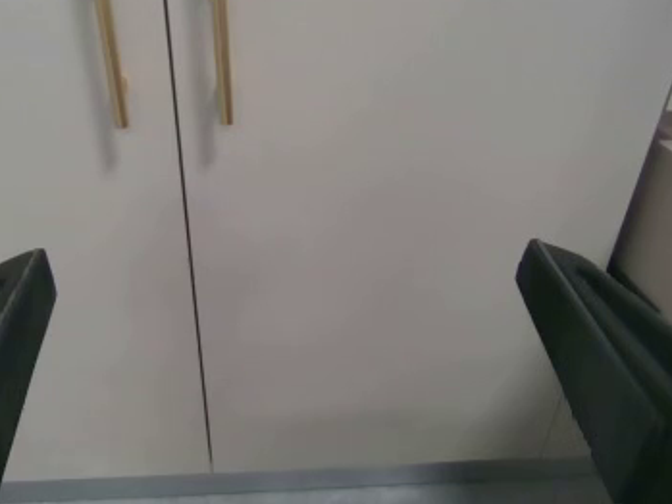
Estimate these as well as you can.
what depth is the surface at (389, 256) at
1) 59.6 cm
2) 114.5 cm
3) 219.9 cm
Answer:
1
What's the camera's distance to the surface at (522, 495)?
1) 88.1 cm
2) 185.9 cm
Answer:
1
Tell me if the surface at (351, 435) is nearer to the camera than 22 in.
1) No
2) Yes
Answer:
1
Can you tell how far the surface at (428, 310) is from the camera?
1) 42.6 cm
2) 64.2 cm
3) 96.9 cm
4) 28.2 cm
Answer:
2
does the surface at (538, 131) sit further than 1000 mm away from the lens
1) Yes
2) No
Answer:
2
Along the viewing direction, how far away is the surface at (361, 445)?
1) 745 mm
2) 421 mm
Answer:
1
